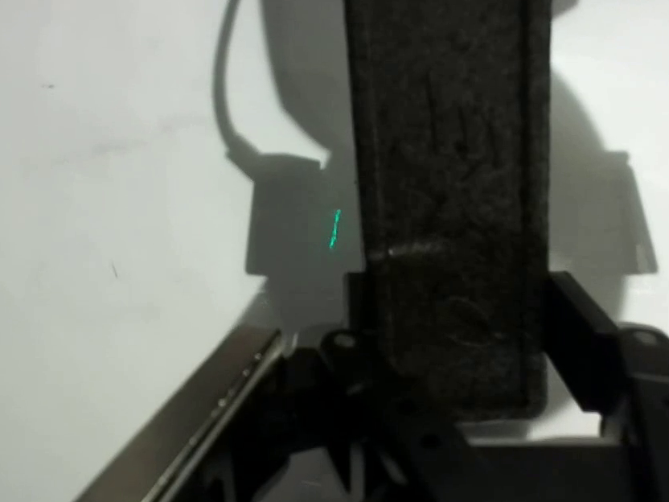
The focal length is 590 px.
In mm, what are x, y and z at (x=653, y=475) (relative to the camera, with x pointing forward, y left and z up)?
(77, -42, -30)

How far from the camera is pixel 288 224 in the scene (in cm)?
23.8

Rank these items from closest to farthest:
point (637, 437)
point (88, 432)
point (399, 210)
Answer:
point (637, 437)
point (399, 210)
point (88, 432)

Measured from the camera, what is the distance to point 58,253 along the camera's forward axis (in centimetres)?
23.8

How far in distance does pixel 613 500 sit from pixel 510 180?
84 millimetres

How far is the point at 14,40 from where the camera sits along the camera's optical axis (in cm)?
28.3

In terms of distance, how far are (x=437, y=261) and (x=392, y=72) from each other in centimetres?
4.9

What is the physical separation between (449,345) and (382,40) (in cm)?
8.0

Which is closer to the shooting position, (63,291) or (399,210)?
(399,210)

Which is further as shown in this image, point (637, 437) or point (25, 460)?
point (25, 460)

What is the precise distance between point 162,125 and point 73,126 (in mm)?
39

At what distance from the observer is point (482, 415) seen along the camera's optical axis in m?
0.16

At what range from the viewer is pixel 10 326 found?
0.23 metres

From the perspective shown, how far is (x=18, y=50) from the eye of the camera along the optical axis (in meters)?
0.28

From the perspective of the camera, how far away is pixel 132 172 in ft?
0.83

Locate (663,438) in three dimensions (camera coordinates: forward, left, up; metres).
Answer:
(0.087, -0.049, -0.028)

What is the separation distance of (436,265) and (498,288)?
0.058 ft

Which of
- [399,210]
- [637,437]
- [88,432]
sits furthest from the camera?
[88,432]

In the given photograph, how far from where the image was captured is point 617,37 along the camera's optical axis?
0.811ft

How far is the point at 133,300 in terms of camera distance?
22.6cm

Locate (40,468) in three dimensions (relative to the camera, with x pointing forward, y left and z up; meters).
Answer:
(0.210, 0.102, -0.076)

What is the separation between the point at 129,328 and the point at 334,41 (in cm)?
15.4

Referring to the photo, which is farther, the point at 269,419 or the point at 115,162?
the point at 115,162
